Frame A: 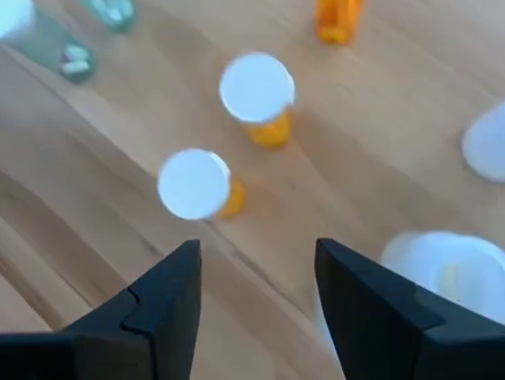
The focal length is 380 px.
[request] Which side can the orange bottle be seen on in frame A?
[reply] right
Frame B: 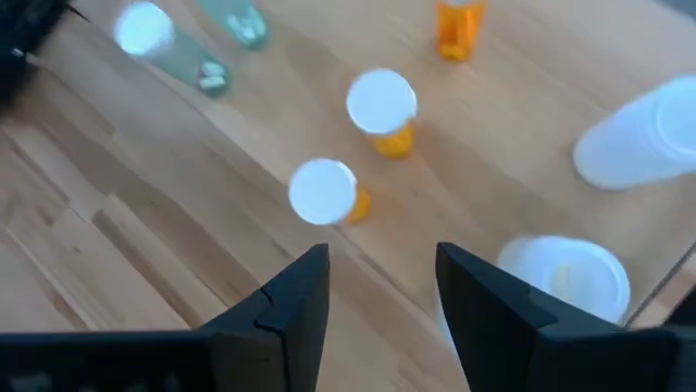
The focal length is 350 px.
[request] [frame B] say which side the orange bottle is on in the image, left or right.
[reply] right
